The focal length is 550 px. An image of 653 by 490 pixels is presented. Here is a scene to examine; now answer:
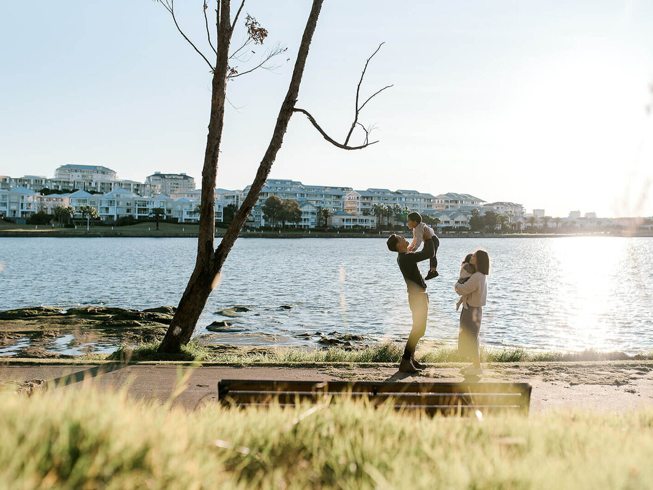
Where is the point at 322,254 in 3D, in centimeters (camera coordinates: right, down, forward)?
(-54, 126, 7527)

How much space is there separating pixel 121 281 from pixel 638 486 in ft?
126

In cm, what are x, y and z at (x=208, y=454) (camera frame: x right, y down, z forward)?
(-68, 121, 321)

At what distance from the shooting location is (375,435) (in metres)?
3.62

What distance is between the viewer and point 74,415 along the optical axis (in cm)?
320

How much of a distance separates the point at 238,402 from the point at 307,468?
1.41m

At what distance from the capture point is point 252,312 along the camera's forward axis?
24554mm

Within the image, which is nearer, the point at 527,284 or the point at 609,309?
the point at 609,309

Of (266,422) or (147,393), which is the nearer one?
(266,422)

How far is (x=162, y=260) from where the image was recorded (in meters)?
58.7

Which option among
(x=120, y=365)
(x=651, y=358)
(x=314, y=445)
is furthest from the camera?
(x=651, y=358)

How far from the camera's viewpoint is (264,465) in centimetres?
335

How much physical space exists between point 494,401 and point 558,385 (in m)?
3.76

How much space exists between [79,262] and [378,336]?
44.3 m

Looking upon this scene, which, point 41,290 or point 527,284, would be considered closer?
point 41,290

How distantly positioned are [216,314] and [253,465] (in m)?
20.8

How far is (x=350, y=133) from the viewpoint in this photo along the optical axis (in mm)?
9433

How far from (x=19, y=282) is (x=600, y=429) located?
127 ft

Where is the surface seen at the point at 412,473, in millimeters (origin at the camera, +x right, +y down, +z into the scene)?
(470, 1250, 3014)

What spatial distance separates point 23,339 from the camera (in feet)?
49.8

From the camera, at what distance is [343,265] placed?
181 feet

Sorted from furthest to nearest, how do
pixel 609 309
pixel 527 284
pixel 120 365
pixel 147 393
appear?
1. pixel 527 284
2. pixel 609 309
3. pixel 120 365
4. pixel 147 393

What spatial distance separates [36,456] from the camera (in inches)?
107
